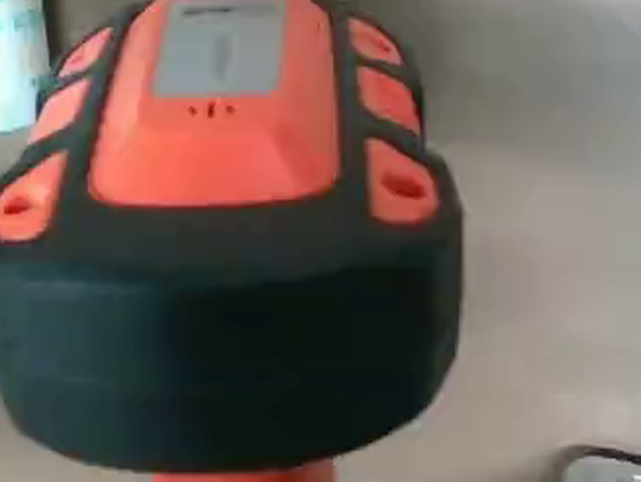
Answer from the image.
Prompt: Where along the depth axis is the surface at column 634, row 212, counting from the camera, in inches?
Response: 9.5 inches

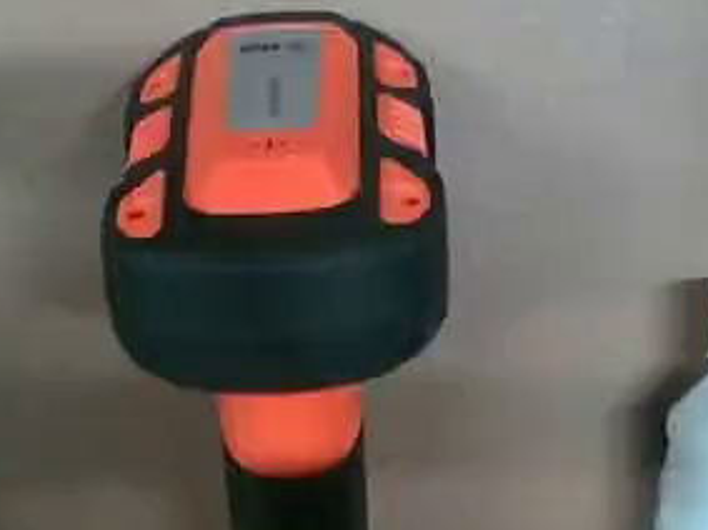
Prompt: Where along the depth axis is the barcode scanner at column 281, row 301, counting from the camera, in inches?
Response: 6.5 inches

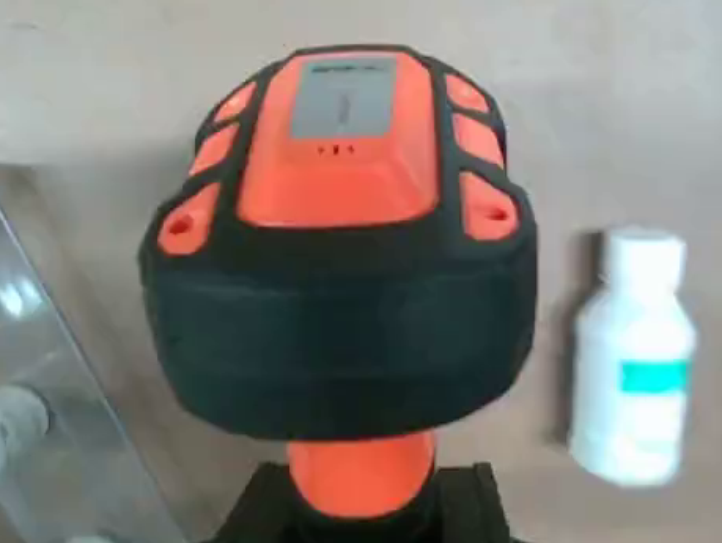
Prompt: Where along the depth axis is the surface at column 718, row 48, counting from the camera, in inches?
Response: 9.2 inches

